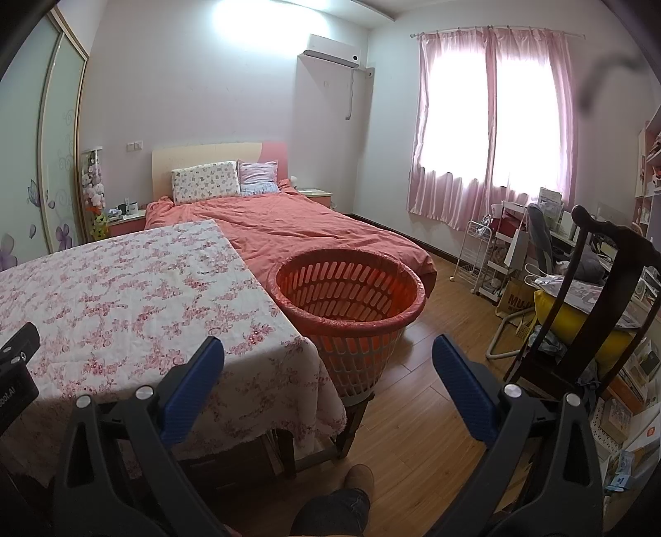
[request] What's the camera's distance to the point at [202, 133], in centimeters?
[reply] 214.5
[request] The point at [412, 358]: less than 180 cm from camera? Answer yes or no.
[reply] Yes
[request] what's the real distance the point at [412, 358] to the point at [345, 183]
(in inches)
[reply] 109.4
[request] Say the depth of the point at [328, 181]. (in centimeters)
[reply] 328.0
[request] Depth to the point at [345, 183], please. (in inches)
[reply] 136.0
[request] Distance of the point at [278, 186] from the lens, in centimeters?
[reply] 267.2
